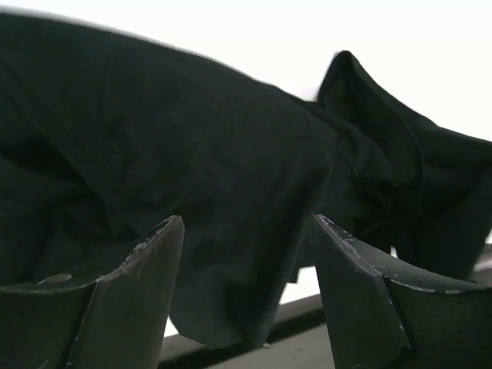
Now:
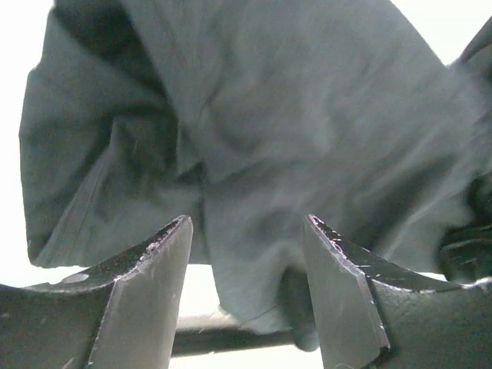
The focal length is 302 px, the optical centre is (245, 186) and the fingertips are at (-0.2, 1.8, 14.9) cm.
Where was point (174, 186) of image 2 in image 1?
[114, 244]
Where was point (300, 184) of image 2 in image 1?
[217, 219]
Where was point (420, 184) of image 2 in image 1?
[308, 194]
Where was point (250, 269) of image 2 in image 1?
[195, 295]
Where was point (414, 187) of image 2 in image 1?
[304, 196]
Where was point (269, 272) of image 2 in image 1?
[213, 294]
